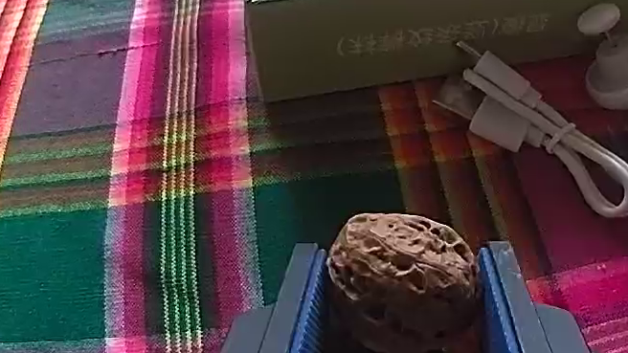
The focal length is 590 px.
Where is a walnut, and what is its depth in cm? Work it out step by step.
Position in the image: (402, 273)
Opposite edges: (329, 286), (477, 286)
Apparent size = 477 - 329 = 148 px
Real size ~ 2.8 cm
Depth = focal length * real size / apparent size = 590 * 2.8 / 148 = 11.2 cm
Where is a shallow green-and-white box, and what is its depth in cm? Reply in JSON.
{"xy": [349, 6], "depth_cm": 13.9}
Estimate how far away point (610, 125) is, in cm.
16.0
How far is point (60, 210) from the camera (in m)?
0.135
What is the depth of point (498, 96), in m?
0.151
